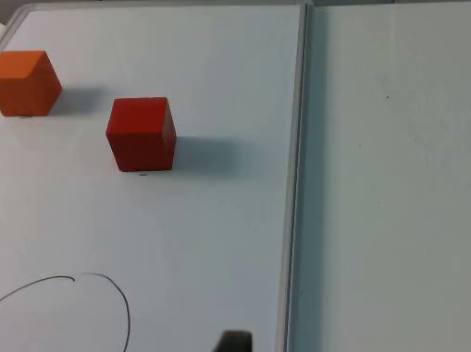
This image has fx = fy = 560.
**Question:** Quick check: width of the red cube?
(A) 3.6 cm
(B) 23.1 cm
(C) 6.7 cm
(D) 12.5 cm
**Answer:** (C)

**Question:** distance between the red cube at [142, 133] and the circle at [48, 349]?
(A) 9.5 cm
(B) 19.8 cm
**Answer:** (B)

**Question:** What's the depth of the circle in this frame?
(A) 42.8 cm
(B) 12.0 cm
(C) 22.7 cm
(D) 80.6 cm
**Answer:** (A)

